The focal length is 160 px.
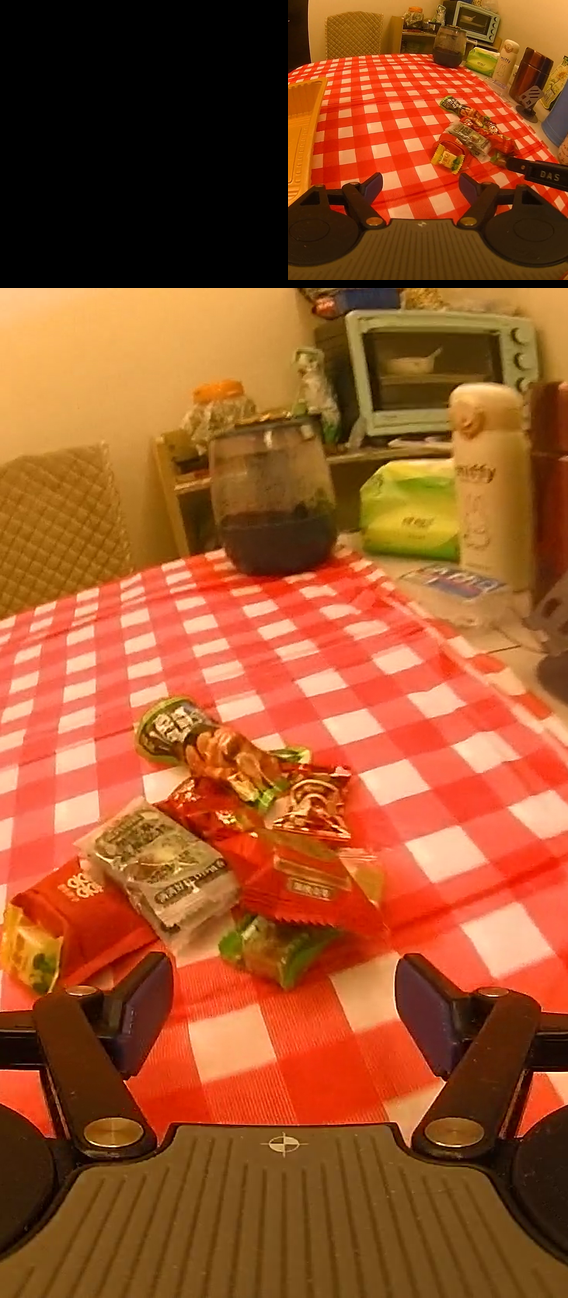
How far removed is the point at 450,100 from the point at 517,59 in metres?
1.086

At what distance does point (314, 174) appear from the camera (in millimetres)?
191

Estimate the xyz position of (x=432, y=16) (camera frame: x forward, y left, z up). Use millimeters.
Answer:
(1140, -53, 1114)

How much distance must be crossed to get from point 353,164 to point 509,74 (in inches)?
23.20

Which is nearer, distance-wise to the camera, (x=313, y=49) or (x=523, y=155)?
(x=523, y=155)

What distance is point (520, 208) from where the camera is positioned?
0.064m

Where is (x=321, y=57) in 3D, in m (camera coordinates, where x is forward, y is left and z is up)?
(1.044, 0.934, 0.731)

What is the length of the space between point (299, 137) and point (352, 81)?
0.763 feet

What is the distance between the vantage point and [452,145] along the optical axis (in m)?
0.250

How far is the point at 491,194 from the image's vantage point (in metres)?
0.084

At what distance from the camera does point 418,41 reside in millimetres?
1285

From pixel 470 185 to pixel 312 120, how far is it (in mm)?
207

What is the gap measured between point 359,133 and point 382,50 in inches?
49.57

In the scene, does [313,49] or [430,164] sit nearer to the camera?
[430,164]

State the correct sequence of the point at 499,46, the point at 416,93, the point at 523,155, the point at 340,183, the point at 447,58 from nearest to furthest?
1. the point at 340,183
2. the point at 523,155
3. the point at 416,93
4. the point at 447,58
5. the point at 499,46

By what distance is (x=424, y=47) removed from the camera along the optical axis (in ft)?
4.411

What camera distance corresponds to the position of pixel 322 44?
97.6 centimetres

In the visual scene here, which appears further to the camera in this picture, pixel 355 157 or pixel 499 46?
pixel 499 46

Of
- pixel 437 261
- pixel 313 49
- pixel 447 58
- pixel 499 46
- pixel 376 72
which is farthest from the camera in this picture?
pixel 499 46

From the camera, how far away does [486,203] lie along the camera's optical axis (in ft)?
0.245

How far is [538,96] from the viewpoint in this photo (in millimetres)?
379

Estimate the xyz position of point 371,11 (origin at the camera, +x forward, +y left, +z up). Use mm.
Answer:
(946, 454, 1054)

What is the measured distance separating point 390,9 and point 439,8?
1.340ft
